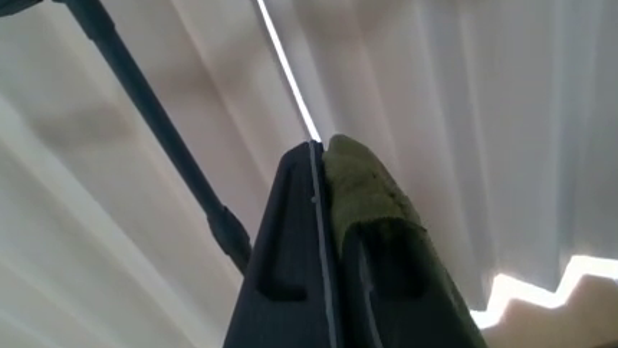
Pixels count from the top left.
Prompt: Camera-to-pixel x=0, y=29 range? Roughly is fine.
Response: about 0.60m

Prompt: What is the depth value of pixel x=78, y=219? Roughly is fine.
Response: about 0.87m

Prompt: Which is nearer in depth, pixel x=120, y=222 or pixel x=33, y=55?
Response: pixel x=33, y=55

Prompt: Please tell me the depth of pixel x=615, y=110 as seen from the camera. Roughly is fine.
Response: about 0.86m

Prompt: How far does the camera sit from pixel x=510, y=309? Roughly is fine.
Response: about 1.21m

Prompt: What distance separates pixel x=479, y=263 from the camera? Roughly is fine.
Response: about 1.09m

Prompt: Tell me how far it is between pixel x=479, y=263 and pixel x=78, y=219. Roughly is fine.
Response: about 0.86m

